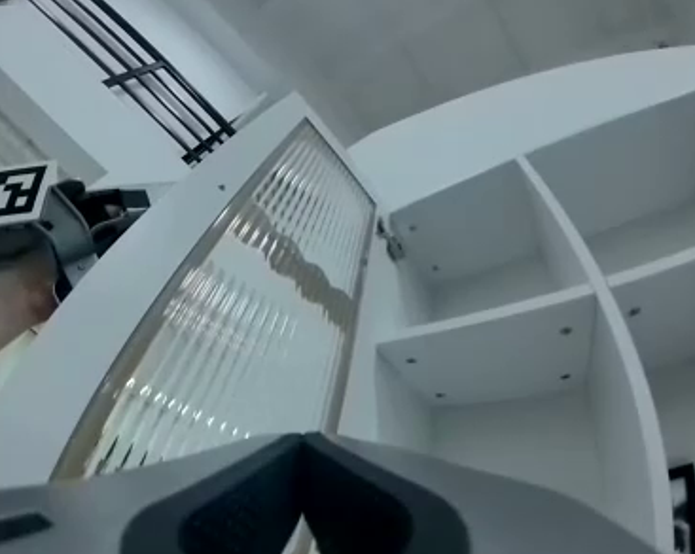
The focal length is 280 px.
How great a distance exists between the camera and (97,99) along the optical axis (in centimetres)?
111.2

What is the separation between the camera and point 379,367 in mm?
371

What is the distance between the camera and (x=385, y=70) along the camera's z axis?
3914mm

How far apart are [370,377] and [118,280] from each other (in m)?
0.29

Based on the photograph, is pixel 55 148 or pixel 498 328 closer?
pixel 498 328

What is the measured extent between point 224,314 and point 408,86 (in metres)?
5.00

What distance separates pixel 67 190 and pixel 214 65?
3620 mm

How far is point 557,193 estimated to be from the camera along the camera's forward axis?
0.49 metres

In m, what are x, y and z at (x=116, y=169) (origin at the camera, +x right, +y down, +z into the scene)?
(-1.161, -0.583, 1.136)

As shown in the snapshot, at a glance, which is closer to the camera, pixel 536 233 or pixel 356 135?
pixel 536 233

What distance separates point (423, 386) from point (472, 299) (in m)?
0.27

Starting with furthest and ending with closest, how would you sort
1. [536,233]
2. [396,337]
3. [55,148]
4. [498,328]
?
[55,148] → [536,233] → [396,337] → [498,328]

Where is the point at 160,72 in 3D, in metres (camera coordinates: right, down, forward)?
(-1.464, -1.731, 1.766)

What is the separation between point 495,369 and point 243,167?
413 mm

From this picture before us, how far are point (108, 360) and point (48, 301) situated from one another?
90 mm

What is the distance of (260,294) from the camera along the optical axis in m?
0.25

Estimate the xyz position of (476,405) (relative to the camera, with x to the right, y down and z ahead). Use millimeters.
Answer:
(229, 219, 459)

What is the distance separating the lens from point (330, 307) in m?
0.33

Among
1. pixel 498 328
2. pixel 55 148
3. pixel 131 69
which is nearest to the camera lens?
pixel 498 328

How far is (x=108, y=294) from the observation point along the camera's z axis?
0.14 metres

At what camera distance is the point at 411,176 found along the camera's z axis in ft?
3.93

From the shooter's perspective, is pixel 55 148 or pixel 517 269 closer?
pixel 517 269

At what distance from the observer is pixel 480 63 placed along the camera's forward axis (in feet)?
11.92
